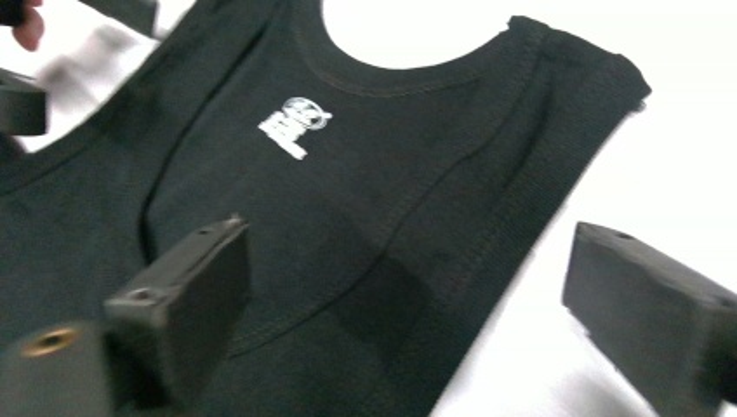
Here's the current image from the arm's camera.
Question: Judging by depth only, is the point at (532, 162) nearer to the viewer than the point at (637, 372)? Return a boolean.
Answer: False

Question: Judging by depth only, is the point at (334, 398) nearer to the viewer than the point at (221, 179)? Return a boolean.
Answer: True

Question: Judging by depth only, is the point at (84, 56) nearer to the viewer than the point at (722, 244)? Return a boolean.
Answer: False

Question: Distance, the point at (722, 244) to the point at (532, 162)? [meters] Leave out the unit.
Answer: 0.052

Question: Say the depth of the point at (438, 384). [meters] Leave out the unit.
Answer: 0.103

Question: what is distance between the point at (84, 56) and the point at (438, 384)
[meters] Leave out the unit.
Answer: 0.280

